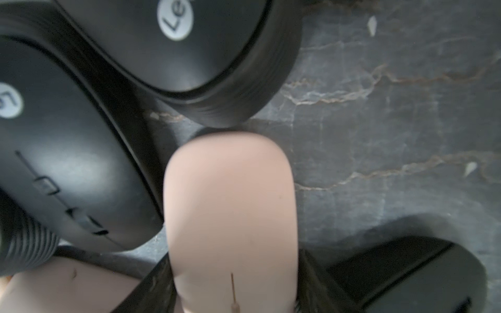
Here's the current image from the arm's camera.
Input: State the distance between the gripper fingertips and the black mouse near column 209, row 53. (in cm) Tell me briefly.
Output: 9.1 cm in a straight line.
